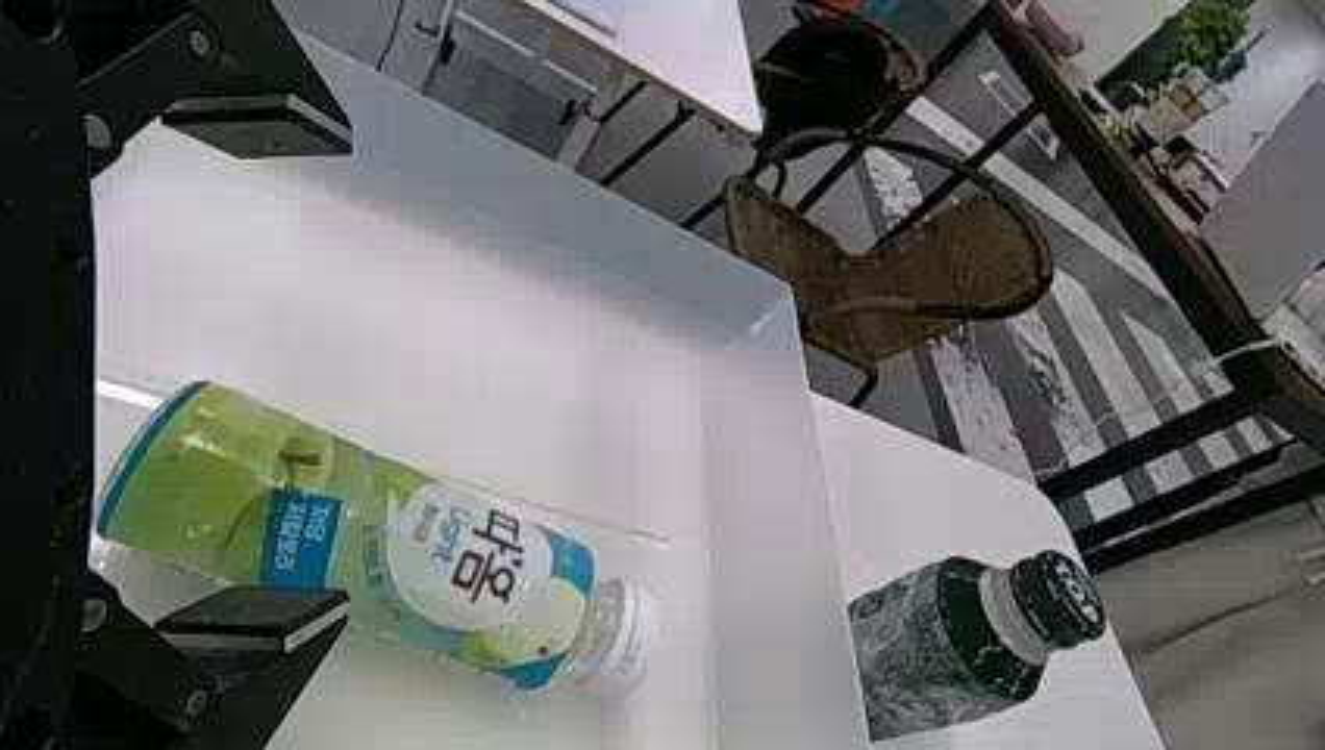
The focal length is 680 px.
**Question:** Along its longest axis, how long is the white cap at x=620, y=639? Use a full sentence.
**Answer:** Measured end to end, the white cap at x=620, y=639 is approximately 3.8cm.

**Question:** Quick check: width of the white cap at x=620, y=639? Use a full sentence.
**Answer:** The white cap at x=620, y=639 measures 2.7cm across.

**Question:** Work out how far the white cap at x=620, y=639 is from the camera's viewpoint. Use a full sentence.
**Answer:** The white cap at x=620, y=639 lies at roughly 23.5cm from the camera.

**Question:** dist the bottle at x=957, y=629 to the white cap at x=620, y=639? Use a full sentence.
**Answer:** Measured point to point, the bottle at x=957, y=629 and the white cap at x=620, y=639 are 15.8cm apart.

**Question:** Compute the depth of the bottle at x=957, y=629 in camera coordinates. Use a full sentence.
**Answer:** From where the picture was taken, the bottle at x=957, y=629 is about 29.5cm away.

